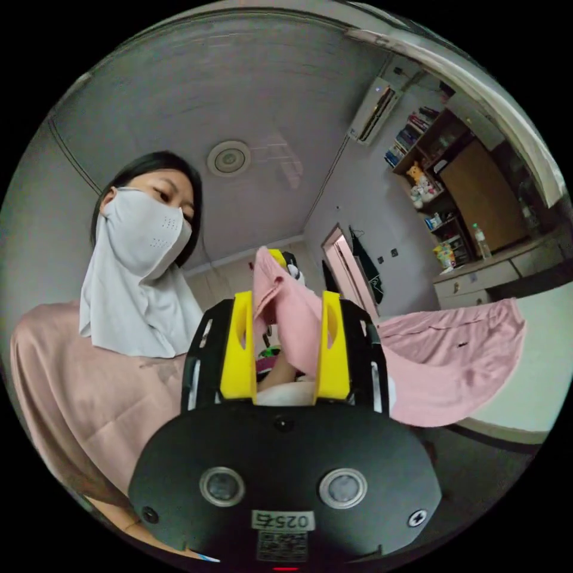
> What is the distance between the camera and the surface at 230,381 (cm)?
6
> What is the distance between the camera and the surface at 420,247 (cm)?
150
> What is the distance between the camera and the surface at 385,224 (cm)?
187
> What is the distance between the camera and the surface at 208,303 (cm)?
353
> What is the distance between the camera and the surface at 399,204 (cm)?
155
